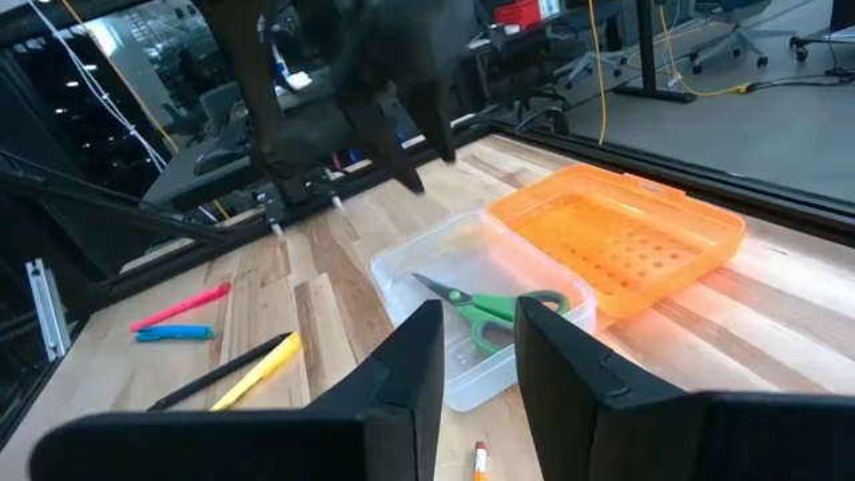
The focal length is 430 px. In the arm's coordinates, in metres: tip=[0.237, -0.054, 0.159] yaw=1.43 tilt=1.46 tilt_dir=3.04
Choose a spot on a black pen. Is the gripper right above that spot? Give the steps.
Black pen: pixel (174, 398)
Spot straight below the gripper: below the image
Gap right in the image ≈ -0.331 m
Gap up in the image ≈ 0.205 m
Image right, in the arm's axes = (cos(yaw), sin(yaw)) = (cos(1.43), sin(1.43)) = (0.140, 0.990)
Image up, in the arm's axes = (-sin(yaw), cos(yaw)) = (-0.990, 0.140)
Move = gap right × image right + gap up × image up = -0.331 × (0.140, 0.990) + 0.205 × (-0.990, 0.140) = (-0.249, -0.299) m
Target = tip + move = (0.237, -0.054) + (-0.249, -0.299) = (-0.012, -0.353) m
Distance to move = √((-0.249)² + (-0.299)²) = 0.389 m
Lined up (within 0.02 m)? 0.389 ≥ 0.02, so no
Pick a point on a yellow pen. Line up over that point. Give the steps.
Yellow pen: pixel (289, 346)
Spot straight below the gripper: below the image
Gap right in the image ≈ -0.217 m
Gap up in the image ≈ 0.236 m
Image right, in the arm's axes = (cos(yaw), sin(yaw)) = (cos(1.43), sin(1.43)) = (0.140, 0.990)
Image up, in the arm's axes = (-sin(yaw), cos(yaw)) = (-0.990, 0.140)
Move = gap right × image right + gap up × image up = -0.217 × (0.140, 0.990) + 0.236 × (-0.990, 0.140) = (-0.264, -0.182) m
Target = tip + move = (0.237, -0.054) + (-0.264, -0.182) = (-0.027, -0.236) m
Distance to move = √((-0.264)² + (-0.182)²) = 0.321 m
Lined up before the move (within 0.02 m)? 0.321 ≥ 0.02, so no
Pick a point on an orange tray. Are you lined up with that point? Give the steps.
Orange tray: pixel (639, 238)
Spot straight below the gripper: below the image
Gap right in the image ≈ 0.127 m
Gap up in the image ≈ 0.259 m
Image right, in the arm's axes = (cos(yaw), sin(yaw)) = (cos(1.43), sin(1.43)) = (0.140, 0.990)
Image up, in the arm's axes = (-sin(yaw), cos(yaw)) = (-0.990, 0.140)
Move = gap right × image right + gap up × image up = 0.127 × (0.140, 0.990) + 0.259 × (-0.990, 0.140) = (-0.239, 0.162) m
Target = tip + move = (0.237, -0.054) + (-0.239, 0.162) = (-0.002, 0.108) m
Distance to move = √((-0.239)² + 0.162²) = 0.289 m
Lined up (within 0.02 m)? 0.289 ≥ 0.02, so no
